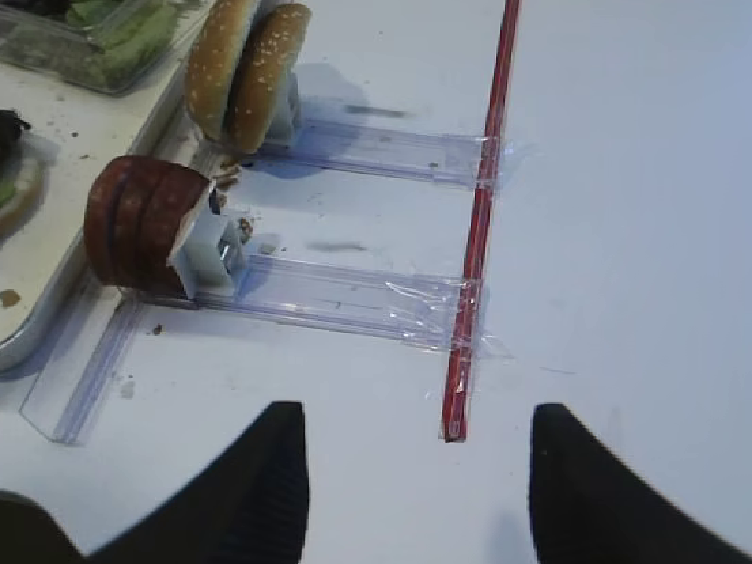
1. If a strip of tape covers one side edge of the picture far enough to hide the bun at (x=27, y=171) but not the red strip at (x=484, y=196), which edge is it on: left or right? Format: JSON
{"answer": "left"}
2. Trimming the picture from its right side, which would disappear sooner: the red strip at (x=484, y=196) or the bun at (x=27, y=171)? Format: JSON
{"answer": "the red strip"}
